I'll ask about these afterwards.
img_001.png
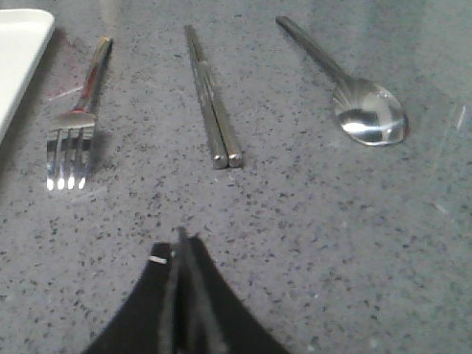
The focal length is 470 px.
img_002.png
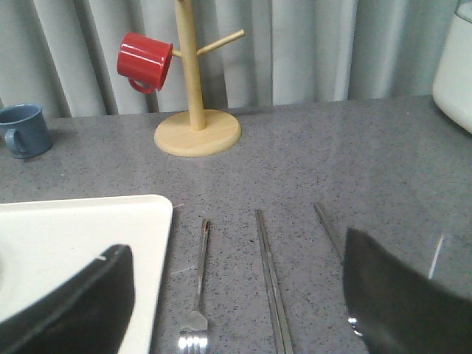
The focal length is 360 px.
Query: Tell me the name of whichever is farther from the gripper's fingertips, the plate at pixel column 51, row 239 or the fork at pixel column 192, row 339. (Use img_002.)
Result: plate
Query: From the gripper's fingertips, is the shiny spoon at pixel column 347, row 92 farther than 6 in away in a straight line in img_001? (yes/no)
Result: yes
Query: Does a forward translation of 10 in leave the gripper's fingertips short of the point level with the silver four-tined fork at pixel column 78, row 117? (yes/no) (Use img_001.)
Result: no
